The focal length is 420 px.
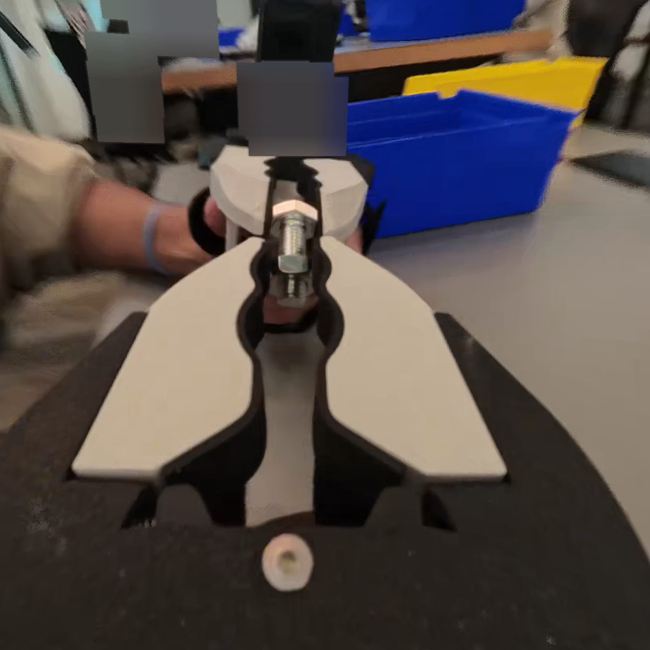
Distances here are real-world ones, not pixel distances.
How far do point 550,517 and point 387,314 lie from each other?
0.05 m

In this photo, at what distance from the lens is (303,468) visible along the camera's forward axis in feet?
0.75

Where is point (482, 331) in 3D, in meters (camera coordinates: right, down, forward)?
(0.111, 0.002, 0.311)

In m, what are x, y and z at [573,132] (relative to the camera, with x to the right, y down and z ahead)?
(0.418, -0.330, 0.706)

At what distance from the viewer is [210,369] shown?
0.262ft

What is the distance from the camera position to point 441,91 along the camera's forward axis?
1.993 ft

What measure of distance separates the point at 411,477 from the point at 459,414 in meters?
0.01

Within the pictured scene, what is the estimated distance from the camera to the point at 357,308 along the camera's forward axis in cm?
9.7

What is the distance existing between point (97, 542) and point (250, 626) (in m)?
0.02

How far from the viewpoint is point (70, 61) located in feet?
5.83

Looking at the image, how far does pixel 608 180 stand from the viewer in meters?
0.53

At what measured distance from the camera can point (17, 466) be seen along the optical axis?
0.06m

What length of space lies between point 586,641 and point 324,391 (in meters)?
0.04

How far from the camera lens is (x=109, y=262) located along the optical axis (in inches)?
15.19

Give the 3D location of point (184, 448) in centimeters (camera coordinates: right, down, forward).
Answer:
(-2.3, 1.9, 6.7)

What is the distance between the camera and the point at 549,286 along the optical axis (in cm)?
35.1

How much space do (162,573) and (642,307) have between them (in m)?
0.37
